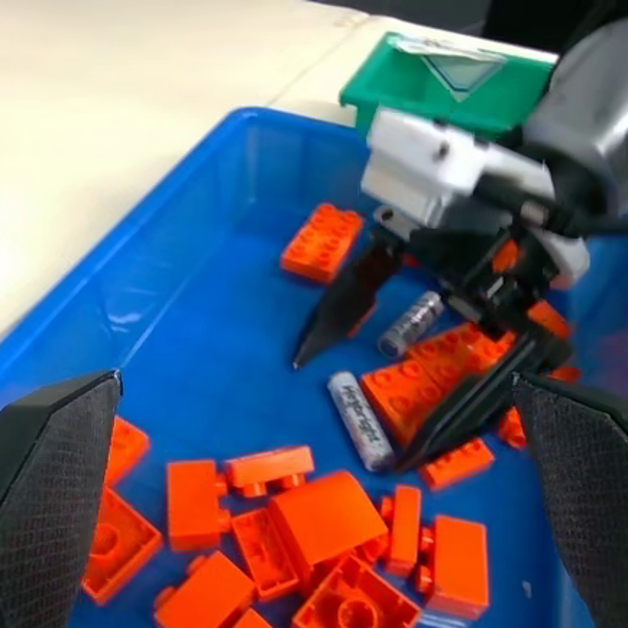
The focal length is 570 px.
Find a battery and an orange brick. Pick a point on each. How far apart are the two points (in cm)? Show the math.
Battery: pixel (366, 431), depth ≈ 24.2 cm
Orange brick: pixel (317, 251), depth ≈ 32.6 cm
Offset across the image ≈ 9.2 cm
Depth offset = 32.6 - 24.2 = 8.4 cm
Distance = √(offset across the image² + depth offset²) = √(9.2² + 8.4²) = 12.5 cm
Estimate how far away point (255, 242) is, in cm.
34.5
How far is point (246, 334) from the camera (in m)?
0.291
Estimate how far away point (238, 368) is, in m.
0.275
